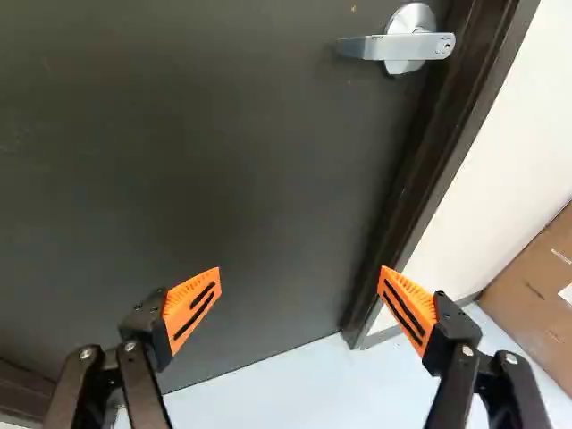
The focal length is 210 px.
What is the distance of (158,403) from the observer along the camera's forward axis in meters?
0.081

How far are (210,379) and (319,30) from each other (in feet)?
3.209

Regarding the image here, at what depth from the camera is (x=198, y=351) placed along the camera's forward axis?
24.29 inches

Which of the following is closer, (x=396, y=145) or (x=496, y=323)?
(x=396, y=145)

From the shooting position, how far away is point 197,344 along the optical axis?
594mm

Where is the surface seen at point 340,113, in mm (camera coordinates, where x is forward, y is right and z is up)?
(330, 73, 169)

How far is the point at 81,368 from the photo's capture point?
91 millimetres

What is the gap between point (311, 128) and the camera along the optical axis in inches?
13.00

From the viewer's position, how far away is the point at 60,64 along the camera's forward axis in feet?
0.694

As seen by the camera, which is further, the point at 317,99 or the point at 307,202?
the point at 307,202

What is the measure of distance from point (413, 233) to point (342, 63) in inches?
13.56

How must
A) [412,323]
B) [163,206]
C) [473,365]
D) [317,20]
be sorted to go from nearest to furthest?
[473,365], [412,323], [317,20], [163,206]

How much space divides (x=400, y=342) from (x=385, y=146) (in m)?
0.812

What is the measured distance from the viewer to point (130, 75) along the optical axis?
0.234m

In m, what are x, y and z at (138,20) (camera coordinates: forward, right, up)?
(0.210, -0.157, 0.207)

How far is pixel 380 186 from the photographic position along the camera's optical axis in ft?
1.475

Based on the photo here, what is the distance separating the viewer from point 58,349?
17.50 inches

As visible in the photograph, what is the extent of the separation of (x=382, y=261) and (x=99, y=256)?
587 millimetres

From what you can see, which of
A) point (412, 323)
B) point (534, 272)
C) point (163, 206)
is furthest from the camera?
point (534, 272)

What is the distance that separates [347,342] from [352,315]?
178 millimetres

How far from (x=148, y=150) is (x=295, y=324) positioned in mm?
636

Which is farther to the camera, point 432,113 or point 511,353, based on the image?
point 432,113

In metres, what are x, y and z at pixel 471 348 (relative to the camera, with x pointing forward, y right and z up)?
(0.107, 0.092, -0.064)
